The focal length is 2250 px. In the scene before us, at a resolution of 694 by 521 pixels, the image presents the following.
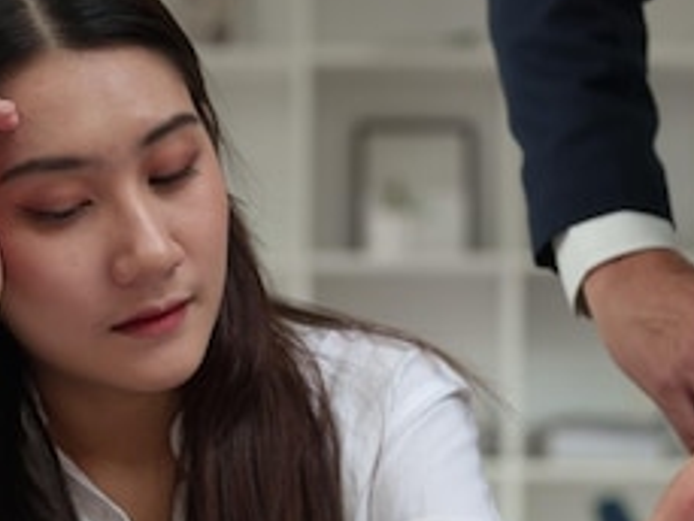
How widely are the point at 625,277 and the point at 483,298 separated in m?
4.13

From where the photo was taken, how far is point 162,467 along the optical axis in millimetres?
1758

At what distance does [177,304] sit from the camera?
1.63 m

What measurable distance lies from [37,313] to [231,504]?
20cm

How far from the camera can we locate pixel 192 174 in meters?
1.67

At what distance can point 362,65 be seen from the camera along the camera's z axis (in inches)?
211

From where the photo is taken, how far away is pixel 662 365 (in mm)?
1389

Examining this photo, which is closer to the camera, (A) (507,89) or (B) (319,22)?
(A) (507,89)

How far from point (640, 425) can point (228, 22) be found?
1.40 meters

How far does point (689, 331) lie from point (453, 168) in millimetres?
4136

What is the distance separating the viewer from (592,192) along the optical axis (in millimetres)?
1528

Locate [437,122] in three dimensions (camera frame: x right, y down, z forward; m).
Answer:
(0.22, -0.34, 5.56)

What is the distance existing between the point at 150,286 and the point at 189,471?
0.16 meters

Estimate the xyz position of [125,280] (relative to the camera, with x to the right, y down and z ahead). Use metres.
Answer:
(-0.16, 0.01, 1.61)

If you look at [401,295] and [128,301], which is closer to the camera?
[128,301]

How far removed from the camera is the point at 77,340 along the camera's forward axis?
166 cm

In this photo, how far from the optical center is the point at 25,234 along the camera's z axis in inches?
64.7

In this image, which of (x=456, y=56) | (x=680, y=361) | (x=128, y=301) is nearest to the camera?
(x=680, y=361)

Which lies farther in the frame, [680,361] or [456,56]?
[456,56]

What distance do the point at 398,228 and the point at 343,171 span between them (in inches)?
10.2

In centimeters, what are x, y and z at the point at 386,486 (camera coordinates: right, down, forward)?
(3, 17, 168)

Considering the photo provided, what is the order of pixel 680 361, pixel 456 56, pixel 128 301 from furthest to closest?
pixel 456 56
pixel 128 301
pixel 680 361

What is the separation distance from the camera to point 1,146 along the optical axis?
166cm
